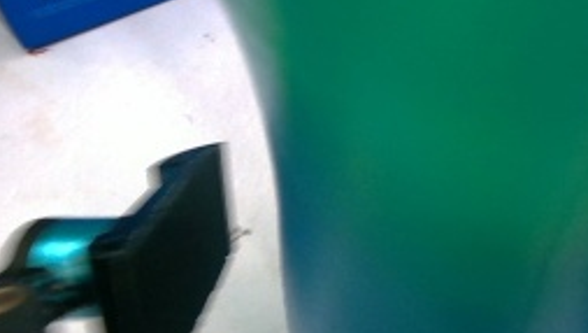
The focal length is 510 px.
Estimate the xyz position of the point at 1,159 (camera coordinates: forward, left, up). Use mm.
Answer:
(238, 124, 4)

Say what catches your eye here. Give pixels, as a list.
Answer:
- bottle (526, 150)

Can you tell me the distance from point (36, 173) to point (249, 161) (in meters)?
0.089

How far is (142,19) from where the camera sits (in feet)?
1.043

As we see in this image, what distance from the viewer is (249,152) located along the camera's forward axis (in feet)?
0.724

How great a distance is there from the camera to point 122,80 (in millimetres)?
272

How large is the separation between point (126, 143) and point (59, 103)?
0.054 meters

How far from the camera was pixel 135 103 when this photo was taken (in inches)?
10.05

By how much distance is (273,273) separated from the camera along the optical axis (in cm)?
17.5

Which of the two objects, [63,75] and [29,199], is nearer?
[29,199]

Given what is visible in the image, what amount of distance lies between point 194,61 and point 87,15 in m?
0.079

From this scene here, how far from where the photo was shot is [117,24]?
316mm

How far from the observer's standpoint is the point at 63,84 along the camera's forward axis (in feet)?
0.903

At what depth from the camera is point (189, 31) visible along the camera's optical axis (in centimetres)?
30.1

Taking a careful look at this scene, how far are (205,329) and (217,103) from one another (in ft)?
0.379

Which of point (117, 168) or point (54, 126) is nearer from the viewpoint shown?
point (117, 168)

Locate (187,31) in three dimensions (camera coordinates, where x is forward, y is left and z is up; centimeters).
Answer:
(30.2, 6.1, 7.9)
